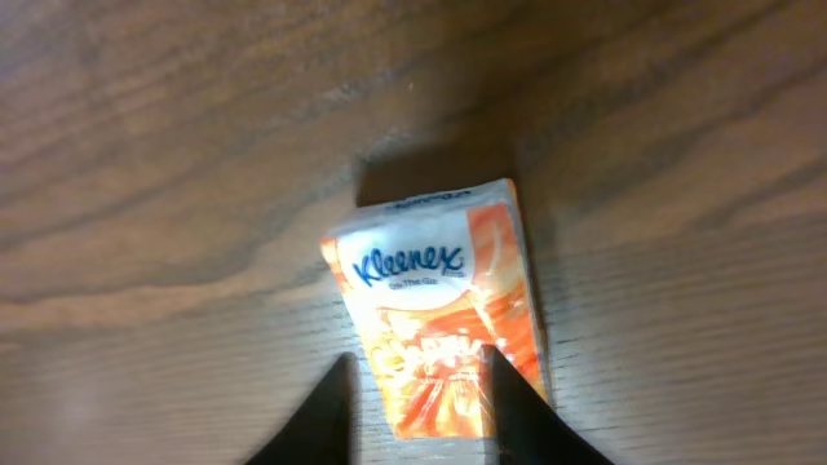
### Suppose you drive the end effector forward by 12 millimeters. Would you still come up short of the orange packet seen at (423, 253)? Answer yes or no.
Yes

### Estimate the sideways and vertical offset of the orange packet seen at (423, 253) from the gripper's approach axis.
3 millimeters to the right; 21 millimeters up

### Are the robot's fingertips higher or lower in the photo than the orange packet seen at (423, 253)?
Lower

